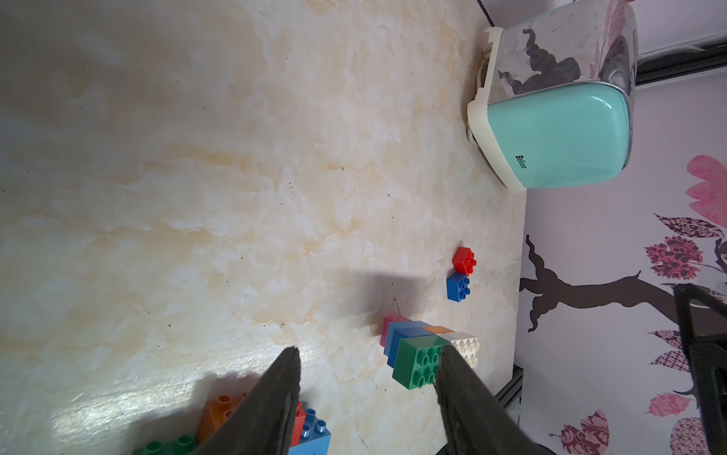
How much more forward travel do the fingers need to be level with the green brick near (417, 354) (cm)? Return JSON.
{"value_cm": 7.9}
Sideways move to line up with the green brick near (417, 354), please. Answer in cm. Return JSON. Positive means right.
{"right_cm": 4.3}
